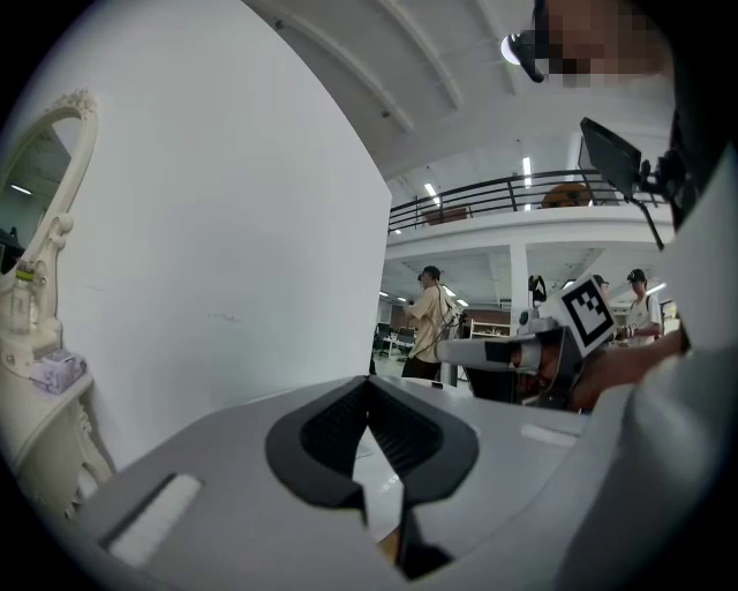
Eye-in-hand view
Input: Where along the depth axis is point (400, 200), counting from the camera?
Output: I'd estimate 648 cm.
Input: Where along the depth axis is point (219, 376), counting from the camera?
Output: I'd estimate 45 cm.
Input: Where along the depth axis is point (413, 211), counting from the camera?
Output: I'd estimate 369 cm.
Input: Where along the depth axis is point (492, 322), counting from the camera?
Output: I'd estimate 569 cm.
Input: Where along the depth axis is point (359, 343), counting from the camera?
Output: I'd estimate 96 cm.
